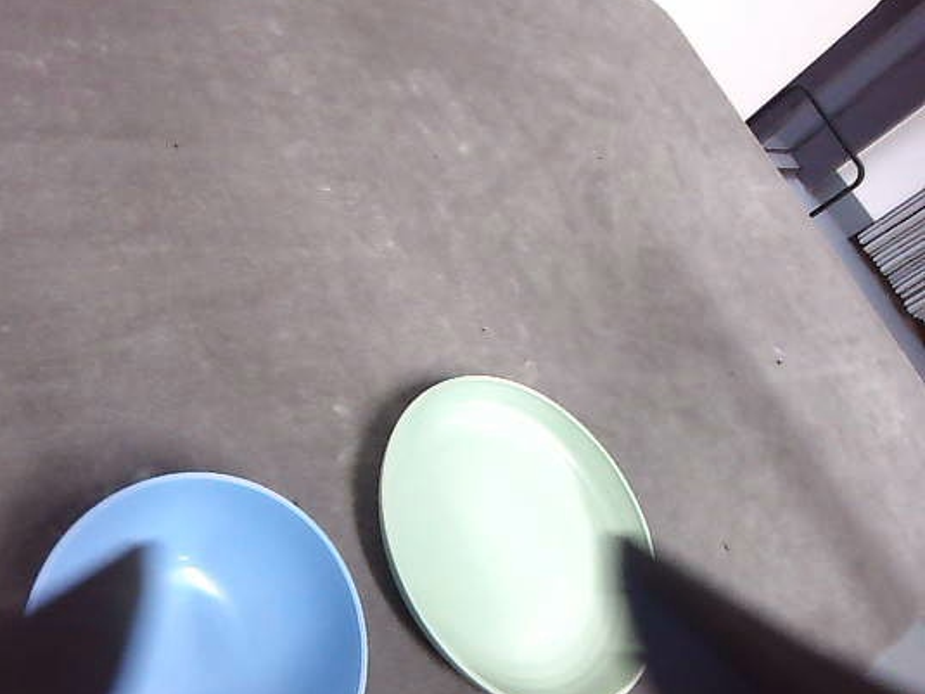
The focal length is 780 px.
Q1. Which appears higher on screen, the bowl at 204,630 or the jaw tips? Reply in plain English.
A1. The jaw tips are higher in the photo.

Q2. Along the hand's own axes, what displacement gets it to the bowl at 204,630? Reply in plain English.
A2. The three-part move needed to put the fingertips on the bowl at 204,630 is 8.1 centimeters to the left, 16.0 centimeters down and 18.2 centimeters forward.

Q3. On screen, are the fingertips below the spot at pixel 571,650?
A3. No.

